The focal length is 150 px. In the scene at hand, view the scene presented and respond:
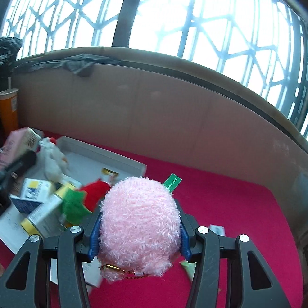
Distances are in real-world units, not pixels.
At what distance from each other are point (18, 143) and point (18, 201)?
5.32 inches

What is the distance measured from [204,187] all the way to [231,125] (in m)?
0.199

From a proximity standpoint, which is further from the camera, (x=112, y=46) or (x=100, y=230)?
(x=112, y=46)

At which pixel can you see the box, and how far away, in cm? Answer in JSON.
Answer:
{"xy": [102, 157], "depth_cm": 35.3}

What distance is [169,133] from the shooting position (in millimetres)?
408

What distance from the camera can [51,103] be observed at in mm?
360

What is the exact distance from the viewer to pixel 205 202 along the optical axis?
34.3 cm

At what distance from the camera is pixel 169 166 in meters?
0.436

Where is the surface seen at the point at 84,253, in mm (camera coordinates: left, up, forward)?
(34, -50, 55)

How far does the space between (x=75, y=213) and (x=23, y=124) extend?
0.502 meters

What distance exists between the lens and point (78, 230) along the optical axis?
0.219ft

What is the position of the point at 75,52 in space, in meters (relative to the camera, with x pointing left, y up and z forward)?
(0.213, 0.302, 0.300)

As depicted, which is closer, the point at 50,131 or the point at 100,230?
the point at 100,230

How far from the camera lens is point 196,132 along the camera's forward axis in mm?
402

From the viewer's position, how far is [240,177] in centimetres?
47.8

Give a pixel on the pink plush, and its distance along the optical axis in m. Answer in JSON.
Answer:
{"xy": [139, 224], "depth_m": 0.073}

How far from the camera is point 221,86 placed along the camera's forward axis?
36.8 centimetres

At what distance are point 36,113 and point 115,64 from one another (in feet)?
1.069

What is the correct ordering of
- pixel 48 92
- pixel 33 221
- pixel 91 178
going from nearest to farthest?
pixel 33 221
pixel 91 178
pixel 48 92
